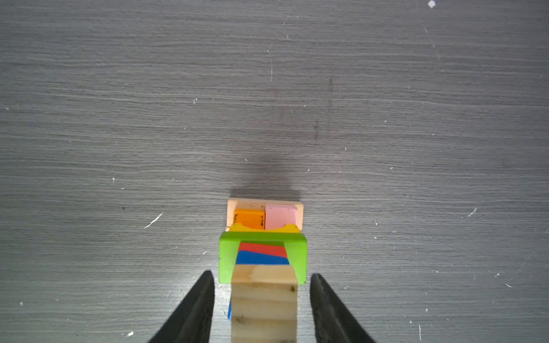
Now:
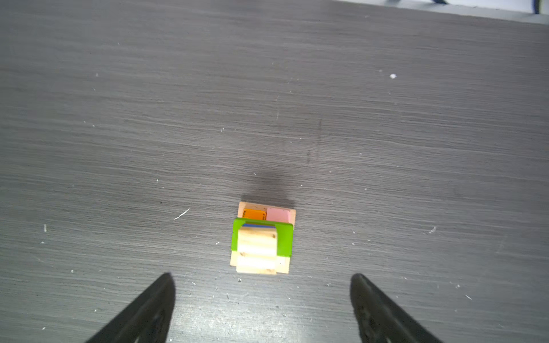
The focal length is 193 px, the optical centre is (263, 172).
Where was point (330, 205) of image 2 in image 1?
[346, 193]
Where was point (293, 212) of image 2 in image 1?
[300, 207]
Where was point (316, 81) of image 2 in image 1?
[323, 18]
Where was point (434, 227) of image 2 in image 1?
[474, 209]
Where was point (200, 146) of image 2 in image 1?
[166, 126]
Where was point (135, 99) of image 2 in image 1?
[61, 64]
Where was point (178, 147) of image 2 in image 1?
[136, 131]
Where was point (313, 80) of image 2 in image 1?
[319, 17]
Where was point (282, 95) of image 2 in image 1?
[276, 43]
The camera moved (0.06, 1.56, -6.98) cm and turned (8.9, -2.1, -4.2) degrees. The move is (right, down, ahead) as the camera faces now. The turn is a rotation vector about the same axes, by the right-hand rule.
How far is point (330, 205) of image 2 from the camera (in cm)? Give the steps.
In image 1: (346, 193)
Lens distortion: small
Corrected for the turn = (346, 193) rotated by (-8.9, 2.1, 4.2) degrees = (354, 231)
Parallax in y = 231 - 205 = 26 px
Pixels from centre = 231 - 172 = 59 px
Depth = (focal length · move down - pixels from centre · move ahead) / parallax = (193 · 1.56 - 59 · (-6.98)) / 26 = (301.08 - (-411.82)) / 26 = 712.9 / 26 = 27.4 cm
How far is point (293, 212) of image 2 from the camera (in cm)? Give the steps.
In image 1: (300, 207)
Lens distortion: small
Corrected for the turn = (300, 207) rotated by (-8.9, 2.1, 4.2) degrees = (305, 243)
Parallax in y = 243 - 212 = 31 px
Pixels from centre = 243 - 172 = 71 px
Depth = (focal length · move down - pixels from centre · move ahead) / parallax = (193 · 1.56 - 71 · (-6.98)) / 31 = (301.08 - (-495.58)) / 31 = 796.66 / 31 = 25.7 cm
